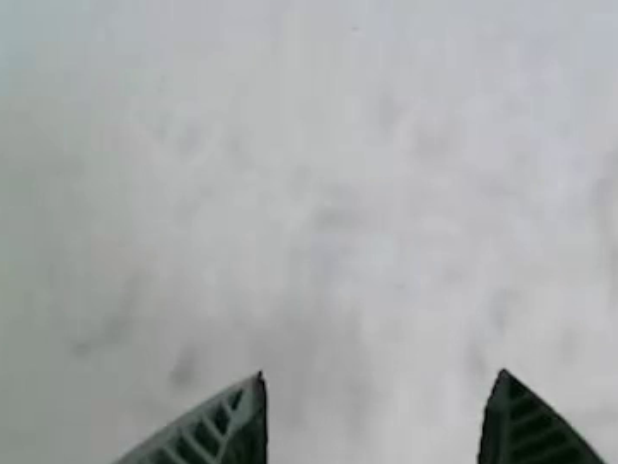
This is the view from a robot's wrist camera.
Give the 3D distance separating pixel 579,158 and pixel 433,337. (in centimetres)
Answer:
Roughly 5.1 cm.
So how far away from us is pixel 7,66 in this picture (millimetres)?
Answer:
Roughly 200 mm.
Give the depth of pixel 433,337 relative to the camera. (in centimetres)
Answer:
Roughly 16.6 cm.
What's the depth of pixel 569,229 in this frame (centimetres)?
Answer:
Roughly 17.0 cm.
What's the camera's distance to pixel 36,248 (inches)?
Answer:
Roughly 7.3 in.
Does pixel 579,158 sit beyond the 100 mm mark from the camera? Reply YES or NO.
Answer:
YES.
